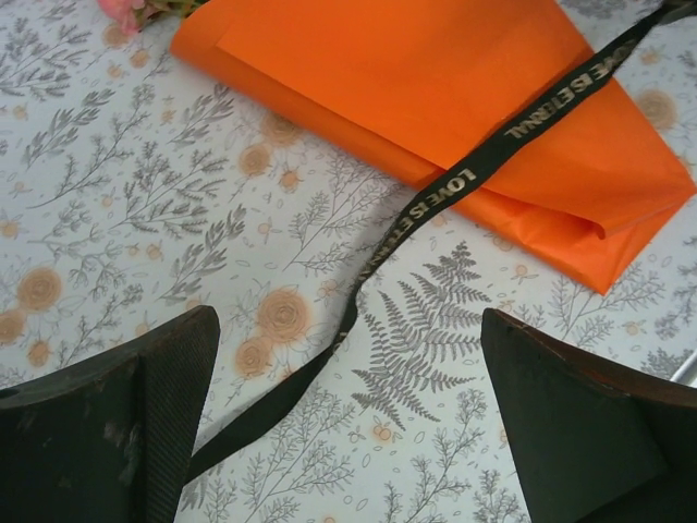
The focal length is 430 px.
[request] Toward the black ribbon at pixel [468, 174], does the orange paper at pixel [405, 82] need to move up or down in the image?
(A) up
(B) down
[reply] (B) down
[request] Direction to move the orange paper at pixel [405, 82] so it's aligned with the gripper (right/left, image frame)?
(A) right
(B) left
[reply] (B) left
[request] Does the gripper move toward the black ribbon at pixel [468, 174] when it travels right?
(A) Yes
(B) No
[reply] (A) Yes
